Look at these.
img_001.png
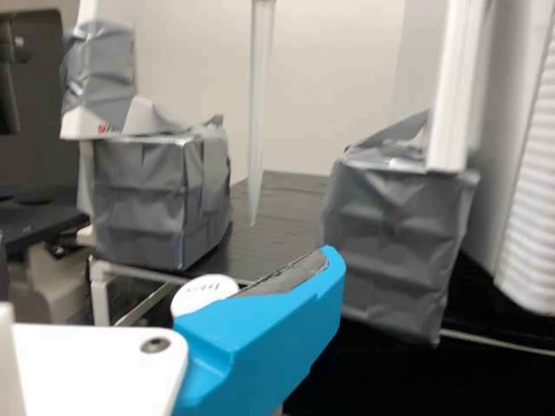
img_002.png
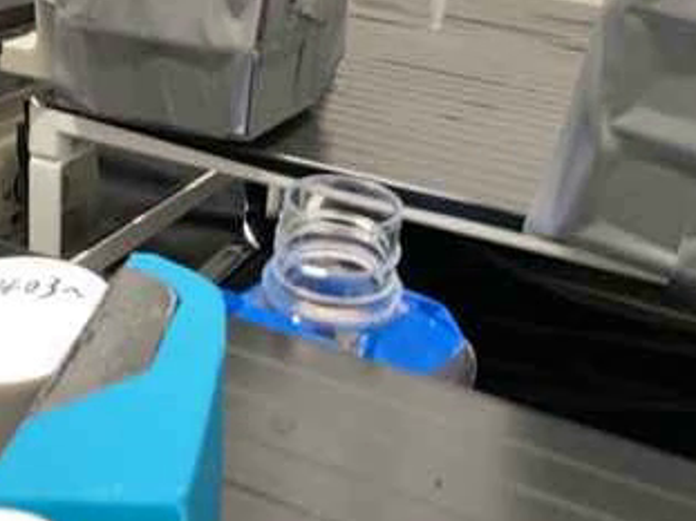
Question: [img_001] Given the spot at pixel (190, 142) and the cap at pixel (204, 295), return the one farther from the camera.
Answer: The spot at pixel (190, 142)

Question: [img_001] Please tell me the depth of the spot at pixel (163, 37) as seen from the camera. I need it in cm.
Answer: 84.3 centimetres

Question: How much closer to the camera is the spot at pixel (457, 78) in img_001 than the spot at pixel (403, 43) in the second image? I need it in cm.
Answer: 36.5 centimetres

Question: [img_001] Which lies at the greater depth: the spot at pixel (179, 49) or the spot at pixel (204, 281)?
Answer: The spot at pixel (179, 49)

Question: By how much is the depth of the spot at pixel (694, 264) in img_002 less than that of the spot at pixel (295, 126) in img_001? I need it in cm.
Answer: 48.6 centimetres

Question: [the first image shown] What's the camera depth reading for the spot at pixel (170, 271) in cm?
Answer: 33.4 centimetres

